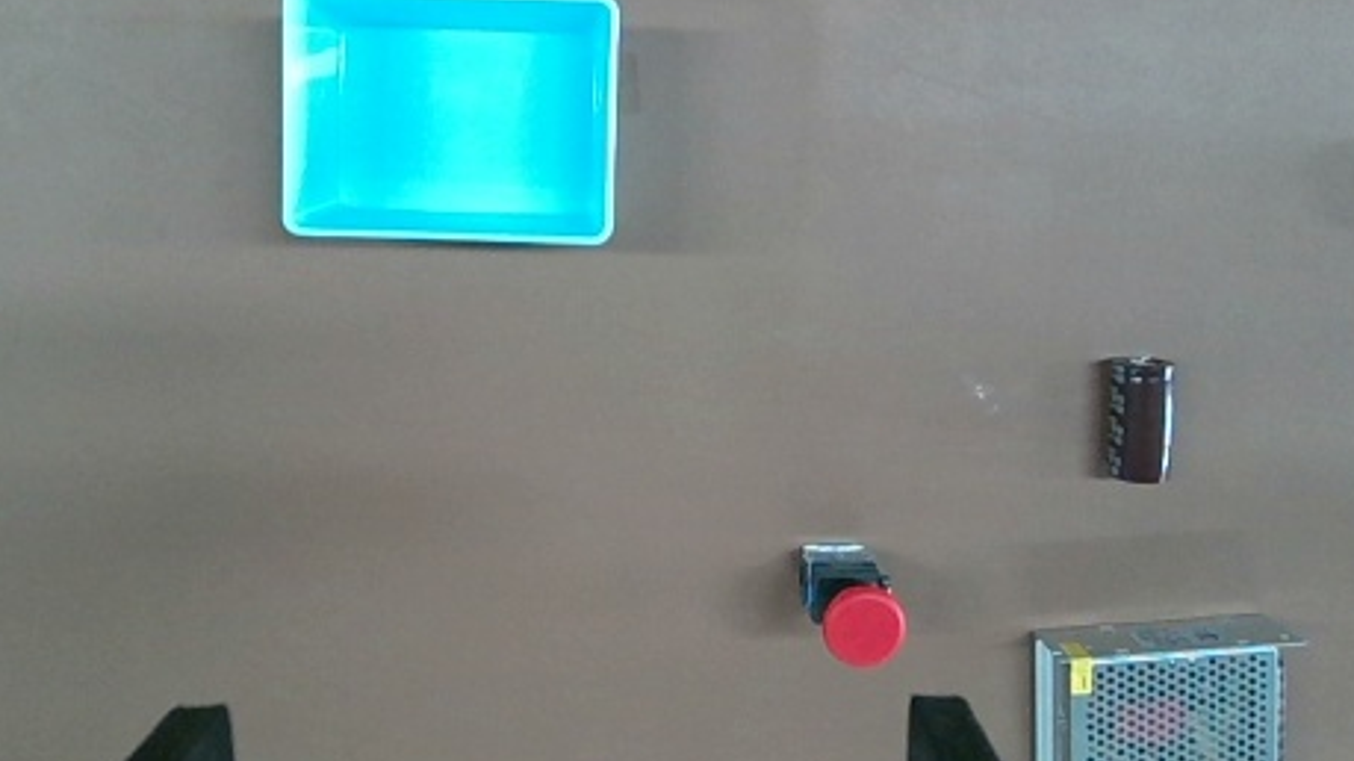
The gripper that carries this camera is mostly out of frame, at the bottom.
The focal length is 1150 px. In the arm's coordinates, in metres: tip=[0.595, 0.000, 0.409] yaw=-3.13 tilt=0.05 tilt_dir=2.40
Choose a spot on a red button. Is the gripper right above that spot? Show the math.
Red button: pixel (865, 623)
Where the gripper would land: (601, 320)
Error right in the image ≈ 0.119 m
Error up in the image ≈ -0.133 m
Image right, in the arm's axes = (cos(yaw), sin(yaw)) = (cos(-3.13), sin(-3.13)) = (-1.000, -0.012)
Image up, in the arm's axes = (-sin(yaw), cos(yaw)) = (0.012, -1.000)
Move = error right * image right + error up * image up = 0.119 * (-1.000, -0.012) + (-0.133) * (0.012, -1.000) = (-0.121, 0.132) m
New position = tip + move = (0.595, 0.000) + (-0.121, 0.132) = (0.474, 0.132) m
Length of the move = sqrt((-0.121)^2 + 0.132^2) = 0.179 m
Lined up (within 0.02 m)? 0.179 >= 0.02, so no
